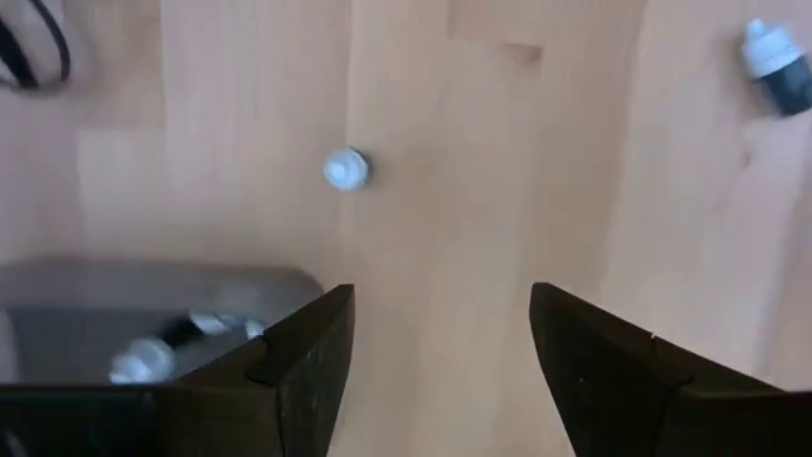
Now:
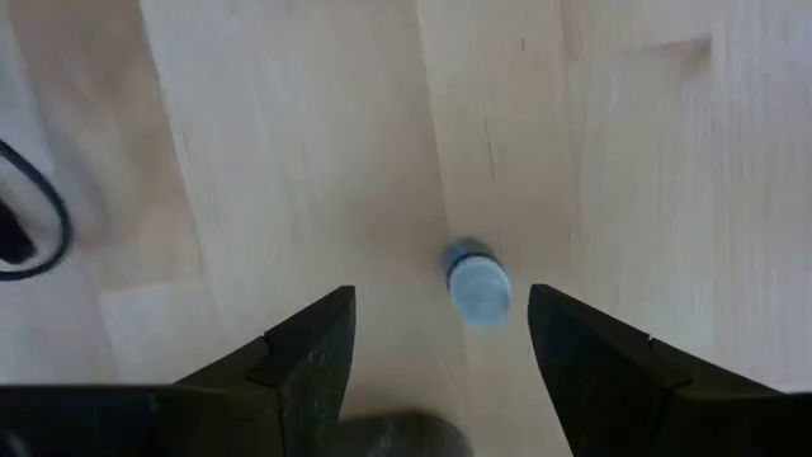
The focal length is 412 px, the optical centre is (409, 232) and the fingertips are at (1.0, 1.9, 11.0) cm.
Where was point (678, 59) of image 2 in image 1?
[518, 57]
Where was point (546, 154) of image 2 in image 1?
[420, 98]
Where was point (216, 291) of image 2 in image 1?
[169, 147]
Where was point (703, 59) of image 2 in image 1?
[534, 62]
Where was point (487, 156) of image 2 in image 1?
[381, 90]
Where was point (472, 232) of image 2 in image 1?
[360, 142]
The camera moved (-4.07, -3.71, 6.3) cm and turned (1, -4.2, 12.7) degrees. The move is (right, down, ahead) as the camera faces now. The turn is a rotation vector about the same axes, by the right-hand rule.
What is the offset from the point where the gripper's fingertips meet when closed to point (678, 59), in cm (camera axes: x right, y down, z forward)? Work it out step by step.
Same point in image 1: (518, 57)
Lens distortion: small
With the camera's turn undone = (518, 57) rotated by (-1, 4.2, -12.7) degrees = (509, 39)
Parallax in x = 509 - 678 = -169 px
Pixels from centre = 509 - 409 = 100 px
Depth = (focal length · move right - pixels from centre · move ahead) / parallax = (412 · (-4.07) - 100 · 6.3) / (-169) = (-1676.84 - 630) / (-169) = -2306.84 / (-169) = 13.6 cm
Right of the camera ≈ 9.0 cm
Down from the camera ≈ -5.9 cm
Offset = (right, down, depth) - fingertips = (9.0, -5.9, 13.6) - (1.0, 1.9, 11.0) = (8.0, -7.8, 2.6) cm
Is that point where the fingertips would close? no
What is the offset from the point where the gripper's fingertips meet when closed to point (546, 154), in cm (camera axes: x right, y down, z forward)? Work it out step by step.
Same point in image 1: (420, 98)
Lens distortion: small
With the camera's turn undone = (420, 98) rotated by (-1, 4.2, -12.7) degrees = (421, 103)
Parallax in x = 421 - 546 = -125 px
Pixels from centre = 421 - 409 = 12 px
Depth = (focal length · move right - pixels from centre · move ahead) / parallax = (412 · (-4.07) - 12 · 6.3) / (-125) = (-1676.84 - 75.6) / (-125) = -1752.44 / (-125) = 14.0 cm
Right of the camera = (x - centre x) · depth / focal length = (546 - 409) · 14.0 / 412 = 4.7 cm
Down from the camera = (y - centre y) · depth / focal length = (154 - 232) · 14.0 / 412 = -2.7 cm
Offset = (right, down, depth) - fingertips = (4.7, -2.7, 14.0) - (1.0, 1.9, 11.0) = (3.7, -4.6, 3.0) cm
Is that point where the fingertips would close? no
